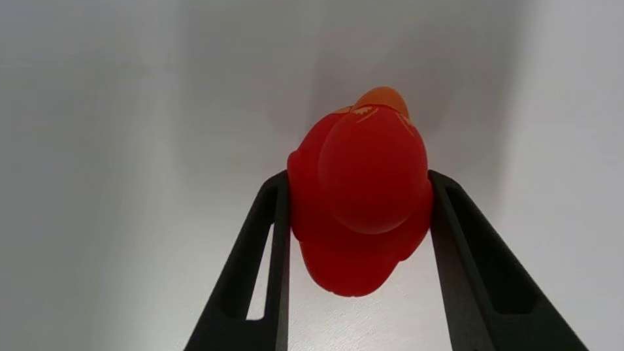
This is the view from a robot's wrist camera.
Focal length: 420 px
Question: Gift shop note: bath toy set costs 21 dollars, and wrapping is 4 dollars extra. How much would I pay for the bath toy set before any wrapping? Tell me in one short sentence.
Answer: The bath toy set costs 21 dollars.

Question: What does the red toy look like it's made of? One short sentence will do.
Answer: It looks like it's made of smooth rubber or soft plastic.

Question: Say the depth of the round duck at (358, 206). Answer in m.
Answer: 0.098 meters

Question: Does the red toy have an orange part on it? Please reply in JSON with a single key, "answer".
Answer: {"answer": "yes"}

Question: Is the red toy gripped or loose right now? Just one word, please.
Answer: Gripped

